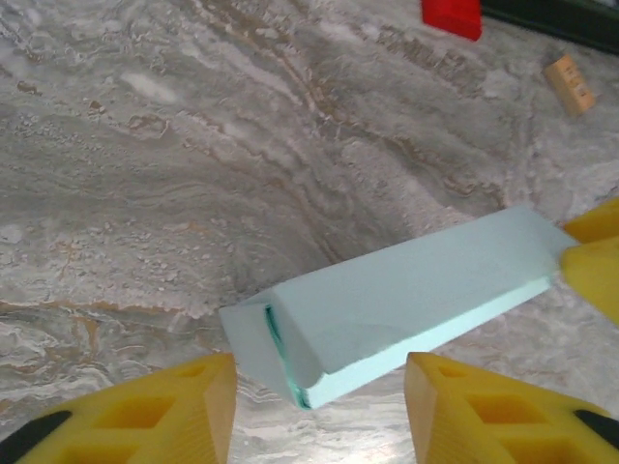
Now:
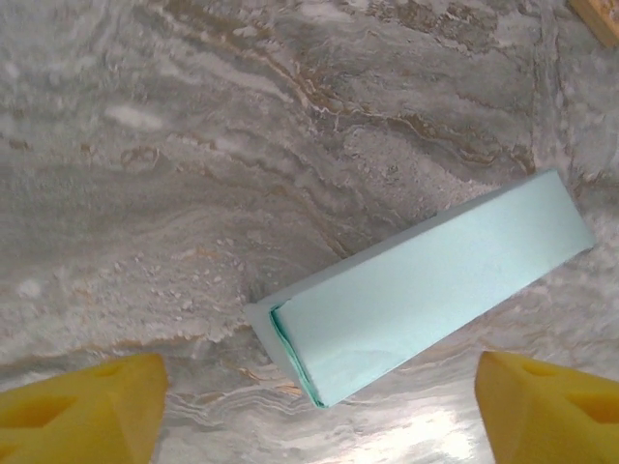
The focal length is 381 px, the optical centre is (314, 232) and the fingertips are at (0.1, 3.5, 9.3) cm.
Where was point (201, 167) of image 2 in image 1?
[206, 147]
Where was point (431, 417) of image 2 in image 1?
[390, 422]
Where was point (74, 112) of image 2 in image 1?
[91, 70]
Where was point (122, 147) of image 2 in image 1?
[132, 112]
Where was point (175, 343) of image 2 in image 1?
[153, 313]
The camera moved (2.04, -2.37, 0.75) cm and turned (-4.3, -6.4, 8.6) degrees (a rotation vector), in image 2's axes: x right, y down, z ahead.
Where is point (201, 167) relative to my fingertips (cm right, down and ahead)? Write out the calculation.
Match in image 1: (206, 147)
Lens distortion: small
Without the rotation = (206, 147) rotated by (4.3, 6.4, -8.6) degrees = (236, 133)
Shift in x = 236 - 201 = 35 px
Pixels from centre = 236 - 314 = -78 px
Depth = (focal length × move right - pixels from centre × move ahead) / shift = (381 × 2.04 - (-78) × 0.75) / 35 = (777.24 - (-58.5)) / 35 = 835.74 / 35 = 23.9 cm
Right of the camera = (x - centre x) × depth / focal length = (201 - 314) × 23.9 / 381 = -7.1 cm
Down from the camera = (y - centre y) × depth / focal length = (167 - 232) × 23.9 / 381 = -4.1 cm
Offset = (right, down, depth) - fingertips = (-7.1, -4.1, 23.9) - (0.1, 3.5, 9.3) = (-7.2, -7.6, 14.6) cm
Would closing now pinch that exact spot? no
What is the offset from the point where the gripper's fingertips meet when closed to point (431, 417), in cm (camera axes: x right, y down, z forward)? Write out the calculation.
Match in image 1: (390, 422)
Lens distortion: small
Without the rotation = (390, 422) rotated by (4.3, 6.4, -8.6) degrees = (458, 377)
Shift in y = 377 - 417 = -40 px
Pixels from centre = 377 - 232 = 145 px
Depth = (focal length × move down - pixels from centre × move ahead) / shift = (381 × (-2.37) - 145 × 0.75) / (-40) = (-902.97 - 108.75) / (-40) = -1011.72 / (-40) = 25.3 cm
Right of the camera ≈ 7.9 cm
Down from the camera ≈ 12.3 cm
Offset = (right, down, depth) - fingertips = (7.9, 12.3, 25.3) - (0.1, 3.5, 9.3) = (7.8, 8.8, 16.0) cm
Would closing now pinch that exact spot? no
